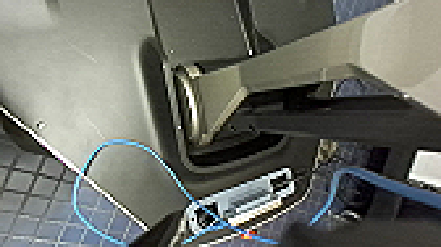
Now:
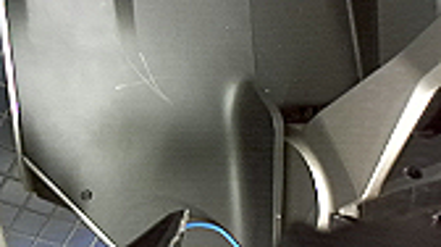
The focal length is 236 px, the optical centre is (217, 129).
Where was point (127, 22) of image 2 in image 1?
[53, 8]
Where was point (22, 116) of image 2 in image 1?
out of view
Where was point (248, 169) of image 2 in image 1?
[156, 100]
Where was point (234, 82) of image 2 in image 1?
[139, 43]
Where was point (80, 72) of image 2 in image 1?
[24, 43]
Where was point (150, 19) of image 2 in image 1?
[70, 5]
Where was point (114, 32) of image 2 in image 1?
[45, 15]
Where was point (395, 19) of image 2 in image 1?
out of view
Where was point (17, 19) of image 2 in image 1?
out of view
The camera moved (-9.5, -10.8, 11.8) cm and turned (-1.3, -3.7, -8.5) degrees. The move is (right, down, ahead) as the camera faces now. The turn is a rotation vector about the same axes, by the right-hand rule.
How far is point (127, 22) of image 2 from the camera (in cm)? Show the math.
Match in image 1: (53, 8)
Lens distortion: small
Corrected for the turn = (53, 8) rotated by (1.3, 3.7, 8.5) degrees = (92, -15)
Parallax in y = -15 - 22 = -37 px
Pixels from centre = -15 - 129 = -144 px
Depth = (focal length · move down - pixels from centre · move ahead) / parallax = (236 · (-10.8) - (-144) · 11.8) / (-37) = (-2548.8 - (-1699.2)) / (-37) = -849.6 / (-37) = 23.0 cm
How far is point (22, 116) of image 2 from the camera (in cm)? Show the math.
Match in image 1: out of view, so can't triangulate
Depth by eye ≈ 19.7 cm
